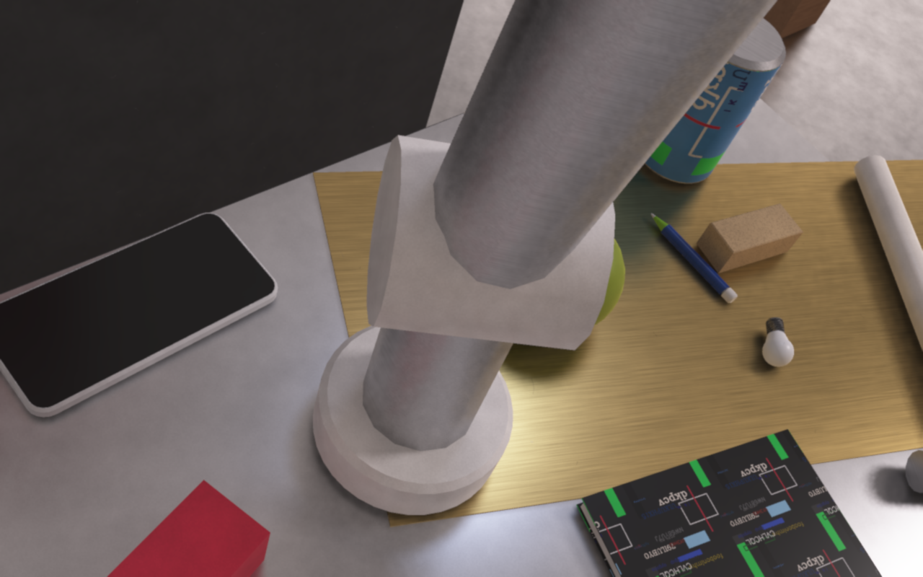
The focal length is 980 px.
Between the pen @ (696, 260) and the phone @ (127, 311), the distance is 0.383 meters.
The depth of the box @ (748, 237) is 0.698 meters.
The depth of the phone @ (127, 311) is 0.561 meters.
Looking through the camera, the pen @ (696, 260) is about 0.696 meters away.
